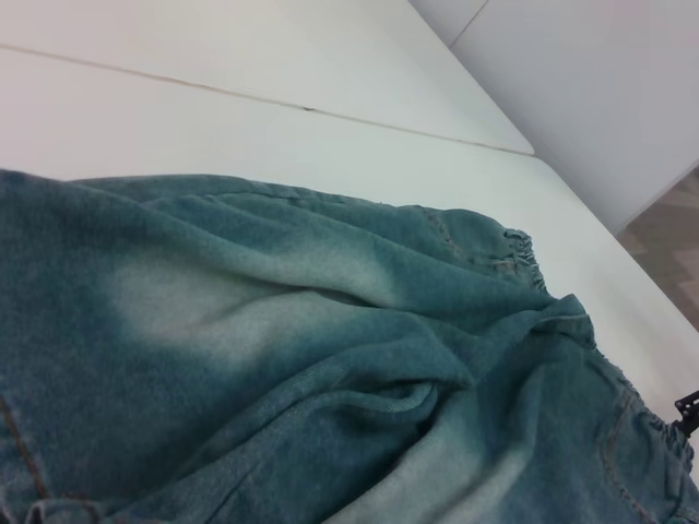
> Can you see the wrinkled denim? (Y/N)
Y.
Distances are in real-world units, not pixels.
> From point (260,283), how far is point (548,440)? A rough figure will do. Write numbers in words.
Twenty-one centimetres.
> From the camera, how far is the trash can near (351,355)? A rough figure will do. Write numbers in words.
Not visible.
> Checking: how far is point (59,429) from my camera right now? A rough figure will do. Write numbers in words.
Twenty-four centimetres.
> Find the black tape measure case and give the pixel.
No black tape measure case in this image.
